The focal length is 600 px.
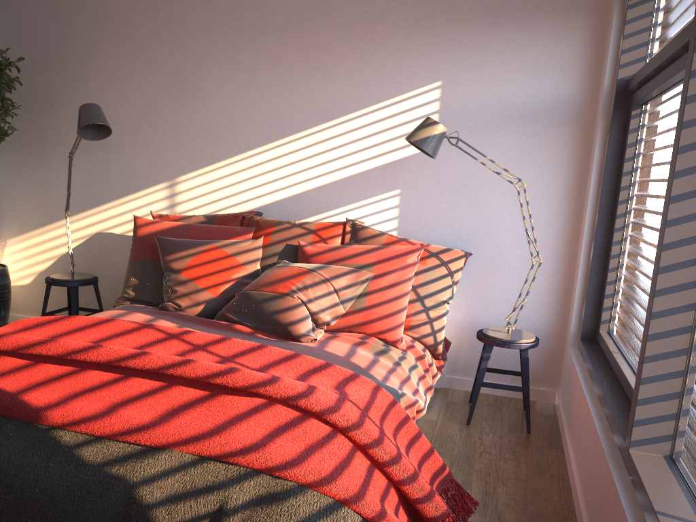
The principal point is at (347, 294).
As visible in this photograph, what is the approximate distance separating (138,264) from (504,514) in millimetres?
2369

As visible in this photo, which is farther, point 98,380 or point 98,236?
point 98,236

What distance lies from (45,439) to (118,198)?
2.69 meters

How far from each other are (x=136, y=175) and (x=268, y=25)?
136cm

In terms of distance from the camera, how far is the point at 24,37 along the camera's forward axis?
4.22 m

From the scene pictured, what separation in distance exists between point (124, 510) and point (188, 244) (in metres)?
1.87

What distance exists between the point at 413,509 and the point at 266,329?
1.22 meters

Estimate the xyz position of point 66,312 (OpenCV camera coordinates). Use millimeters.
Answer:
(-2115, 137, 4529)

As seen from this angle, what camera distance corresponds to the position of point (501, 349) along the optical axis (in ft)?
12.2

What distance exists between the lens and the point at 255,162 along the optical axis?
3.93 meters

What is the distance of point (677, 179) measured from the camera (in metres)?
1.78

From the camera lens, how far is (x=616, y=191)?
3.17m

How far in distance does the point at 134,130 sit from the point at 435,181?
82.2 inches

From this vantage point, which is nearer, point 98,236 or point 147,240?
point 147,240

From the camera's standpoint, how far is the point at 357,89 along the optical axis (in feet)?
12.1

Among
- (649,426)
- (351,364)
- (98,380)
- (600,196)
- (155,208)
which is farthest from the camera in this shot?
(155,208)

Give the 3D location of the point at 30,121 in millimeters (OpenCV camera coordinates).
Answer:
(-2284, -1242, 4326)

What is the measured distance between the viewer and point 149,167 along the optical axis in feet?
13.6

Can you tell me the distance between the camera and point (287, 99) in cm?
380

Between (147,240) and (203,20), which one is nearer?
(147,240)

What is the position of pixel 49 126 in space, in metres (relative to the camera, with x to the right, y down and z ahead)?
(-2.13, -1.19, 4.29)

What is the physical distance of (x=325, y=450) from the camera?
180 centimetres

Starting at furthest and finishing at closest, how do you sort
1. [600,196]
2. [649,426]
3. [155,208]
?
1. [155,208]
2. [600,196]
3. [649,426]
